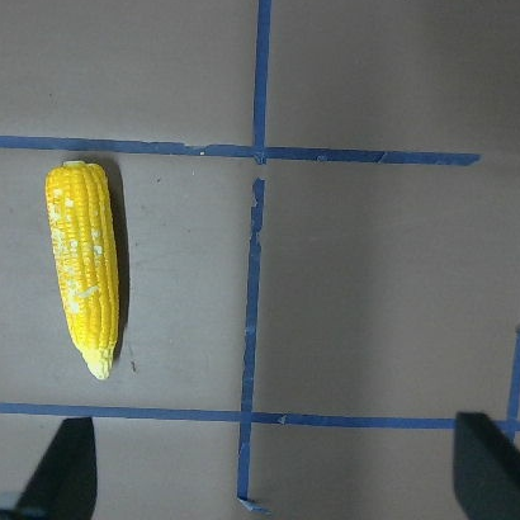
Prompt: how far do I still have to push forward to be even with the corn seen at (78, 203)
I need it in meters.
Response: 0.29 meters

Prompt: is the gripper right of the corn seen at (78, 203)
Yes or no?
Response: yes

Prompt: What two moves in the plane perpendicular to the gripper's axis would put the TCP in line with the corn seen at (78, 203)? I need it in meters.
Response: 0.13 meters left and 0.04 meters up

